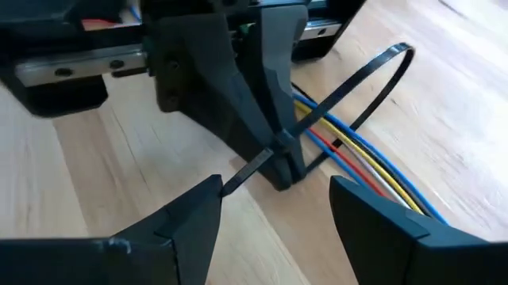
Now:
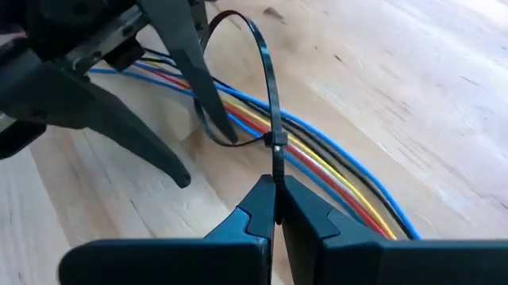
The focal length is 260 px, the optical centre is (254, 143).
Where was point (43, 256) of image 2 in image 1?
hidden
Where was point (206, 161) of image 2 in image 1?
[257, 183]
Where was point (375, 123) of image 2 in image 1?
[431, 171]
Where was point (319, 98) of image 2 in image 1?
[375, 137]
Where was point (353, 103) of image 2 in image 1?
[409, 147]
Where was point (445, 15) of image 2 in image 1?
[494, 79]
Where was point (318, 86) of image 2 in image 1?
[374, 125]
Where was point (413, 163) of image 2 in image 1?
[470, 216]
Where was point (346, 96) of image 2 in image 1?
[402, 139]
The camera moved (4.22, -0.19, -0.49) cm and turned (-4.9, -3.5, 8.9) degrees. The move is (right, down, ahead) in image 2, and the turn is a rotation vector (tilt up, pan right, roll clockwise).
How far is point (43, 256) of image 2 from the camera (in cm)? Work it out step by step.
Match in image 1: hidden, so can't triangulate
Depth by eye ≈ 15.0 cm
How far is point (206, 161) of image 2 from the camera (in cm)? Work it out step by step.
Match in image 1: (257, 183)
Lens distortion: small
Corrected for the turn = (257, 183) rotated by (4.9, 3.5, -8.9) degrees = (277, 158)
Parallax in x = 277 - 206 = 71 px
Pixels from centre = 277 - 254 = 23 px
Depth = (focal length × move right - pixels from centre × move ahead) / parallax = (260 × 4.22 - 23 × (-0.49)) / 71 = (1097.2 - (-11.27)) / 71 = 1108.47 / 71 = 15.6 cm
